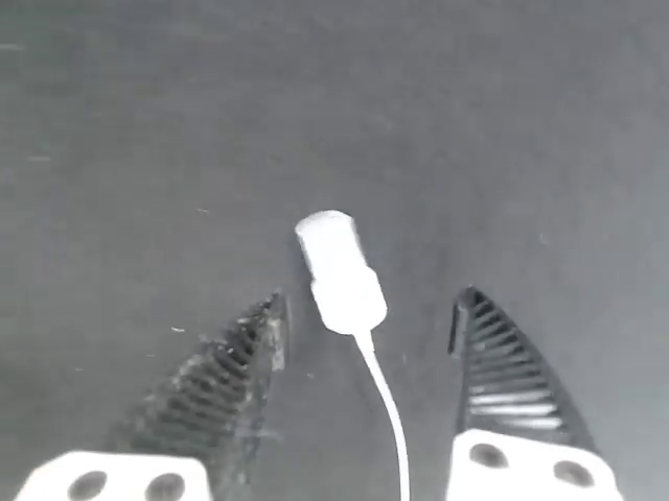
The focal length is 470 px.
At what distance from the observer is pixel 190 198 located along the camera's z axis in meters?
0.158

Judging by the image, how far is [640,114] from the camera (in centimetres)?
20.2

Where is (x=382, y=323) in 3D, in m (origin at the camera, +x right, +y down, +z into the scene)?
(0.023, 0.034, 0.204)

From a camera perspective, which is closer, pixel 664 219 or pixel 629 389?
pixel 664 219

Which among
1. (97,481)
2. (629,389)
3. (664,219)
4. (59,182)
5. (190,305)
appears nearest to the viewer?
(97,481)

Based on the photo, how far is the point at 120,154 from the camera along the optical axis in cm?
14.6

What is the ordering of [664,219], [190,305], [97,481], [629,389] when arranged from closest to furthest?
[97,481]
[190,305]
[664,219]
[629,389]

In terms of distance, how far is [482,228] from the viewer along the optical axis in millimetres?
201

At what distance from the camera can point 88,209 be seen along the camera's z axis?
0.150 meters

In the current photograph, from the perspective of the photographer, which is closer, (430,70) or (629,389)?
(430,70)

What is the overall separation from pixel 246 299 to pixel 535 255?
0.434 feet

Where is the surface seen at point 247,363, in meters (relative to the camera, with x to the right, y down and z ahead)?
(-0.017, 0.025, 0.100)

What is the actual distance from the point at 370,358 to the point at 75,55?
155 millimetres

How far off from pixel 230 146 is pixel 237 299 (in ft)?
0.189

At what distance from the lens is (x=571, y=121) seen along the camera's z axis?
0.193 m

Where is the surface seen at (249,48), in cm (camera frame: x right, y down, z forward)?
(-2.4, -6.0, 14.5)

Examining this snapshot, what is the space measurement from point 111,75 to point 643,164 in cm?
22.0

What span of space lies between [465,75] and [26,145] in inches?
5.68

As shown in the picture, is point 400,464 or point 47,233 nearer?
point 47,233

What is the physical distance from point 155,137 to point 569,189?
0.170 metres

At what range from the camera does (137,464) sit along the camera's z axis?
7.3 centimetres

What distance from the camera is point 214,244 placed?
0.548 ft

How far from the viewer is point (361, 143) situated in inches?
6.63
